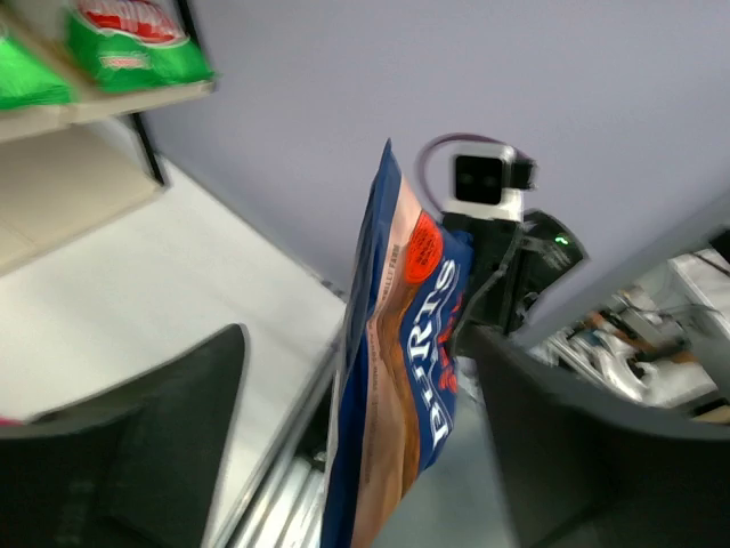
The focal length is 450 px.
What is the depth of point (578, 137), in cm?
69.0
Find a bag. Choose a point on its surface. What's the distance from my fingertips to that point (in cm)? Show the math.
Where the fingertips would meet: at (361, 336), depth ≈ 14.9 cm
Bag: at (130, 46), depth ≈ 45.6 cm
Ahead = object depth − fingertip depth = 45.6 − 14.9 = 30.7 cm
Right of the fingertips ≈ -24.3 cm
Down from the fingertips ≈ -26.0 cm
Total distance = √(ahead² + right² + down²) = √(30.7² + (-24.3)² + (-26.0)²) = 47.0 cm
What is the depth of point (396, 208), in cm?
13.5
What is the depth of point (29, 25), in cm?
44.9
